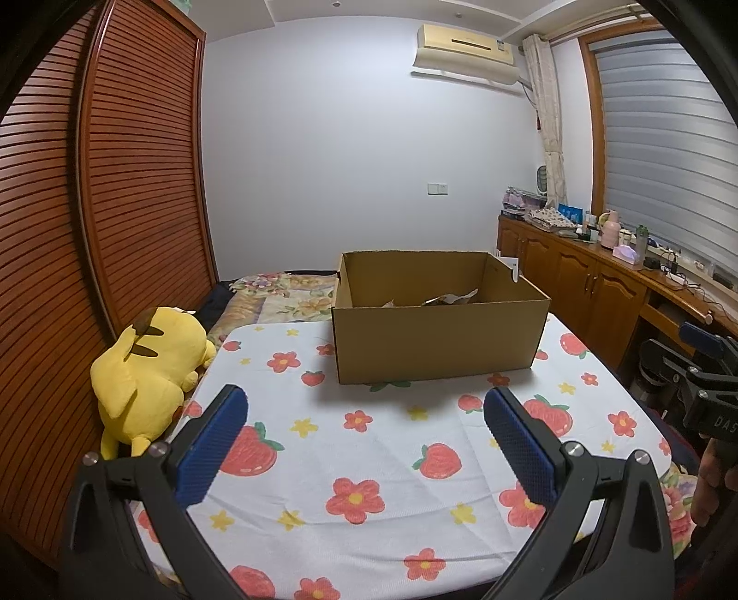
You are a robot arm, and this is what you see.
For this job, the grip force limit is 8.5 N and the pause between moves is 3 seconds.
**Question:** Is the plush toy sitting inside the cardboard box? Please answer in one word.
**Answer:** No

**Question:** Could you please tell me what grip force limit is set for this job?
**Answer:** The grip force limit is set to 8.5 N.

**Question:** What's the distance from my viewpoint to the open brown cardboard box located at 438,337?
**Answer:** 35 cm

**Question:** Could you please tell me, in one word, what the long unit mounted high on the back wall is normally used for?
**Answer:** Cooling

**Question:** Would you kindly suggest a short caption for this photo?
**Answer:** Cardboard box on a bedroom table

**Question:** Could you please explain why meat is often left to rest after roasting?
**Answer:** Resting lets the juices settle back through the meat, so it loses less of them when it is carved.

